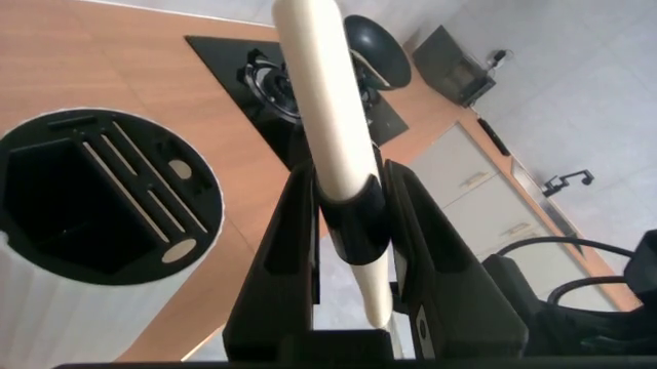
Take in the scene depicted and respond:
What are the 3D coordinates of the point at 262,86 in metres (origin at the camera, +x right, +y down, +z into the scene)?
(-0.145, -0.229, 0.755)

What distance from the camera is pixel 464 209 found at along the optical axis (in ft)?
5.853

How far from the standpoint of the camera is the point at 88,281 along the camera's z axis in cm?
17.3

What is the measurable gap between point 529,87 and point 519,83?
0.051 metres

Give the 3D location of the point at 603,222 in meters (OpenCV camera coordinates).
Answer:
(1.515, 0.193, 1.803)

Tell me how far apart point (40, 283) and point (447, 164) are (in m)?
1.780

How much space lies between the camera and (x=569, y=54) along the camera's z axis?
64.83 inches

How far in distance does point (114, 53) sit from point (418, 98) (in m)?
1.114

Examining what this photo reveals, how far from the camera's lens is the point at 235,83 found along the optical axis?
72.7cm

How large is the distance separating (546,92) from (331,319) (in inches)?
63.17

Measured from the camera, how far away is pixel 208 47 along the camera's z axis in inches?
29.13

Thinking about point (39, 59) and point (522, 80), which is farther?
point (522, 80)

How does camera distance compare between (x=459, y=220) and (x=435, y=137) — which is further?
(x=459, y=220)

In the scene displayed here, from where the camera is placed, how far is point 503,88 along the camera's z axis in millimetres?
1832

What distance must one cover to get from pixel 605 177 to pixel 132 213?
2206mm

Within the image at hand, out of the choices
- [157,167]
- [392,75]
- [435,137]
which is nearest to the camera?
[157,167]

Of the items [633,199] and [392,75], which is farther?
[633,199]

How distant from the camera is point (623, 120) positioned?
1628 millimetres

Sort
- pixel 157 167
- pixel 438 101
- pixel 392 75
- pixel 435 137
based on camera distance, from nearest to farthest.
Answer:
pixel 157 167 → pixel 392 75 → pixel 435 137 → pixel 438 101

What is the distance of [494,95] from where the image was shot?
186.3cm

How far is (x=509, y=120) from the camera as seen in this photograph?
6.131 ft

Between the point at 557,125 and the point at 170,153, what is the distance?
2.050 metres

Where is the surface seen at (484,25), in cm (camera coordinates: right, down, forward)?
(84.5, -87.4, 177.6)
